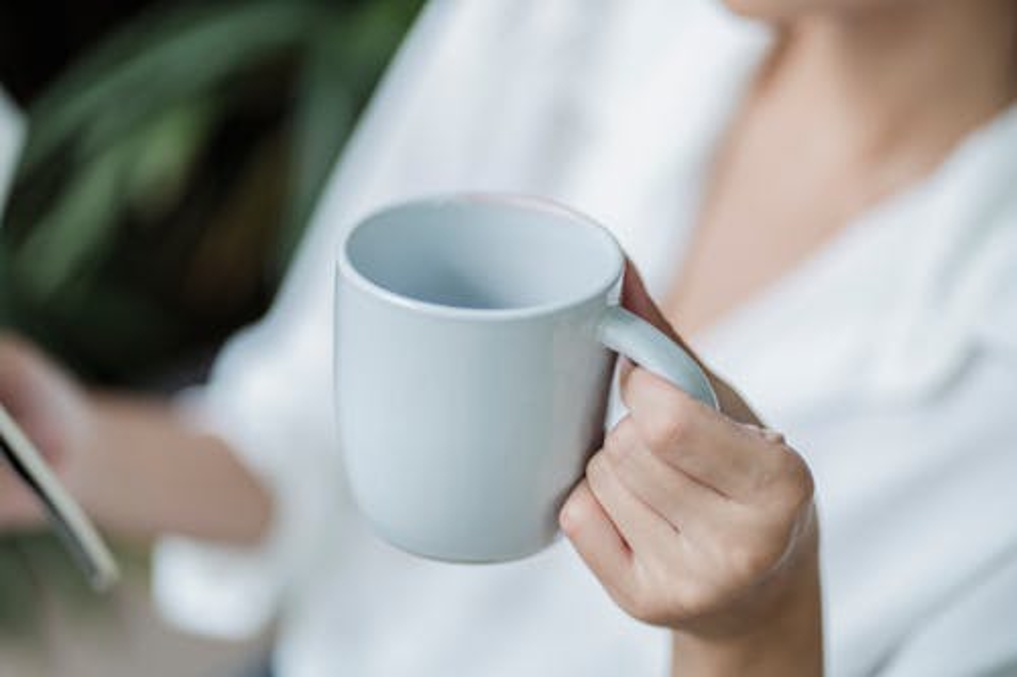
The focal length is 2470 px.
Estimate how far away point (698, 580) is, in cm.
70.9
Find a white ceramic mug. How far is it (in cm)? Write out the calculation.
Pixel: (479, 366)
Opposite edges: (438, 558), (515, 196)
Apparent span = sqrt((515 - 438)^2 + (558 - 196)^2) = 370 px
Actual span ≈ 10.8 cm
Distance from the camera = focal length * actual span / apparent span = 2470 * 10.8 / 370 = 72.1 cm
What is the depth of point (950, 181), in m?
1.00
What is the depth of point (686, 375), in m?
0.68
